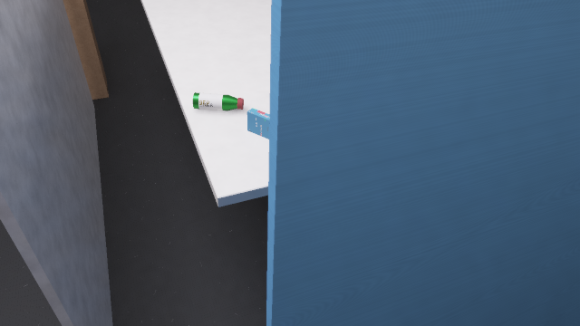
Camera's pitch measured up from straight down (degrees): 51°
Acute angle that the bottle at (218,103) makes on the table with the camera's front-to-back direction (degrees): 89°
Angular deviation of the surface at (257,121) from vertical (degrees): 1°
